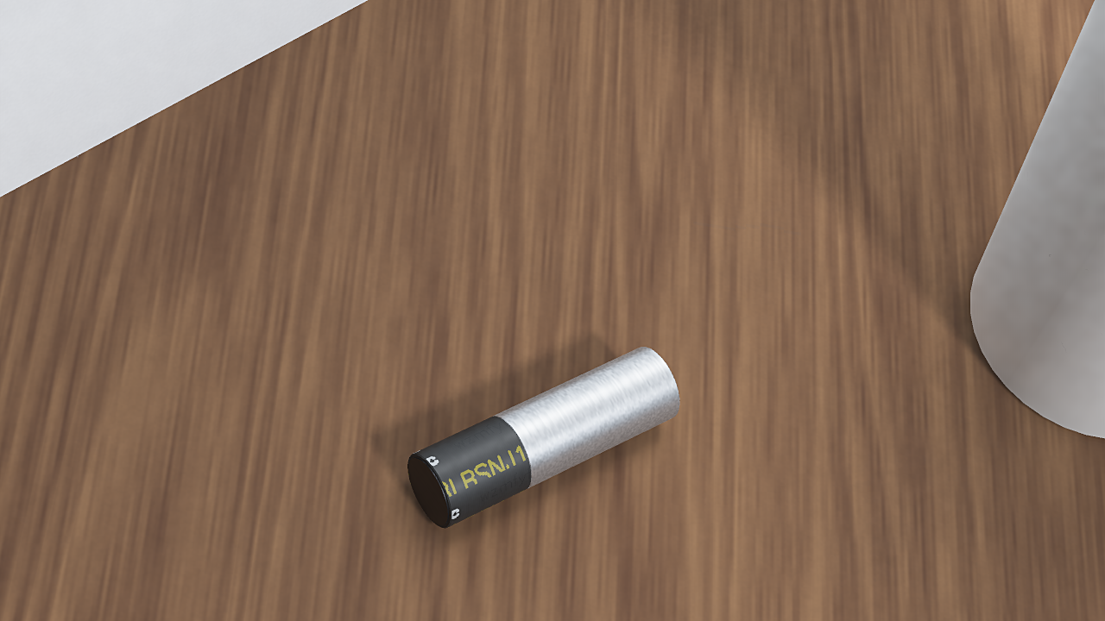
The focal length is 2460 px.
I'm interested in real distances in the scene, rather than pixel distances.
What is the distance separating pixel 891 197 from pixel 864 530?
0.077 metres

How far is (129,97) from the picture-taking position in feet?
1.501

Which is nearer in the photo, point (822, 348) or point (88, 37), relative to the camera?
point (88, 37)

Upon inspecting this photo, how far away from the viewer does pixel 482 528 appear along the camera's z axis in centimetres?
43.6

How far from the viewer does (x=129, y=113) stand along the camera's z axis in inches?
18.18

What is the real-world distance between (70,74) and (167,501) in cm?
7.8

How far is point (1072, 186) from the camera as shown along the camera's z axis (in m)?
0.426

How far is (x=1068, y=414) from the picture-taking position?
0.467 meters

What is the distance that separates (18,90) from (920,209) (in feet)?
0.591

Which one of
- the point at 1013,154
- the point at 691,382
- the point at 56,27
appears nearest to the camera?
the point at 56,27

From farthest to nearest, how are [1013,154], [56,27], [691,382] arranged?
[1013,154]
[691,382]
[56,27]

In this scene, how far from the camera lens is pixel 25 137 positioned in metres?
0.442

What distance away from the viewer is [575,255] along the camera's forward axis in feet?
1.545

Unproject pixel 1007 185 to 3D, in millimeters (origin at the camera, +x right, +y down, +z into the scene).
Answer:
(93, -25, 501)

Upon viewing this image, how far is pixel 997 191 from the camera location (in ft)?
1.641

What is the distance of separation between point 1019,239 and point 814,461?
56 mm

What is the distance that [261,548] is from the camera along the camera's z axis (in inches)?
16.73

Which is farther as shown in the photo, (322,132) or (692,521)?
(322,132)

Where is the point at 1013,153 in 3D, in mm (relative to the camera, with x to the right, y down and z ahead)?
(95, -32, 506)

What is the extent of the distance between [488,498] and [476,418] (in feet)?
0.076

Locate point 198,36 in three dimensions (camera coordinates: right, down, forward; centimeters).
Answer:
(-6.6, -5.1, 45.8)

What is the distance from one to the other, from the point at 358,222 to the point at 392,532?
0.065 meters

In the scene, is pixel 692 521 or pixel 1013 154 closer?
pixel 692 521
